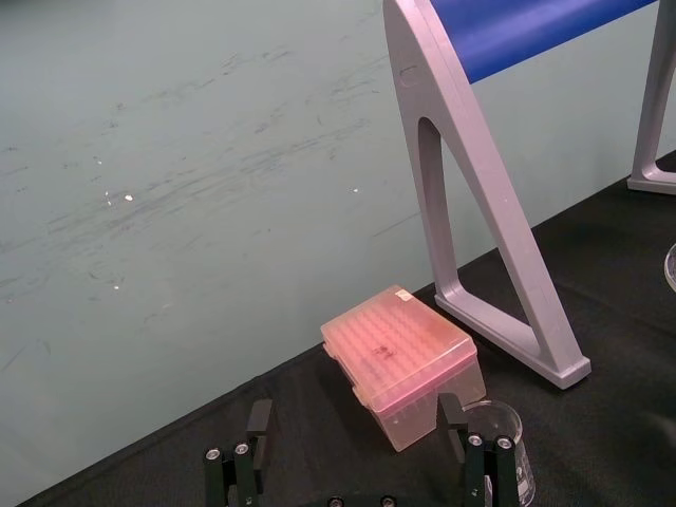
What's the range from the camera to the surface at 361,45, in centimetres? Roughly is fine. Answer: Looks like 65cm.
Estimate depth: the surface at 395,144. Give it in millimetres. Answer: The depth is 707mm.
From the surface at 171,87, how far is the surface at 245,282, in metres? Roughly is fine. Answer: About 0.32m, straight-line.
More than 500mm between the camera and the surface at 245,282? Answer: Yes.
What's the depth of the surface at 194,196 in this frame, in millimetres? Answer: 635mm.
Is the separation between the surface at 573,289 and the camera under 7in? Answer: No.
